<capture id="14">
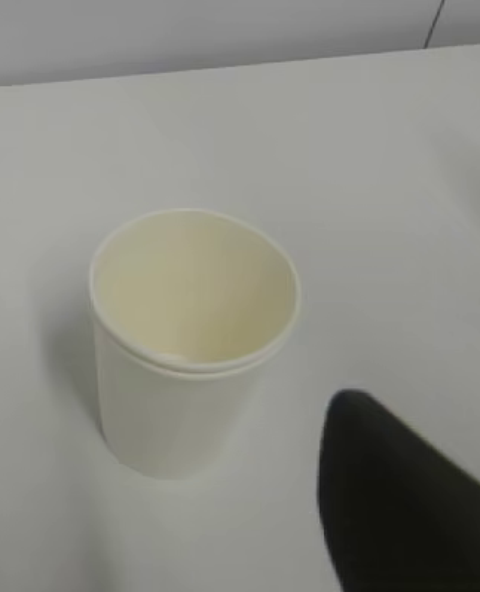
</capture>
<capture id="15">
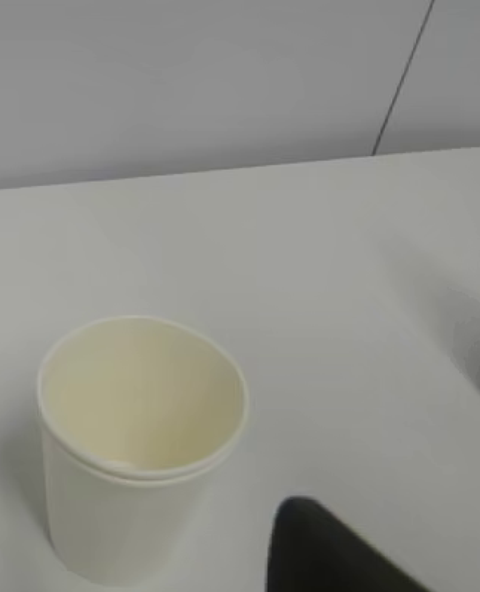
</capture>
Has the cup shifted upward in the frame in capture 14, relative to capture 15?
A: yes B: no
A: yes
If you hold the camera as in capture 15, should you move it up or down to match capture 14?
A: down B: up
A: down
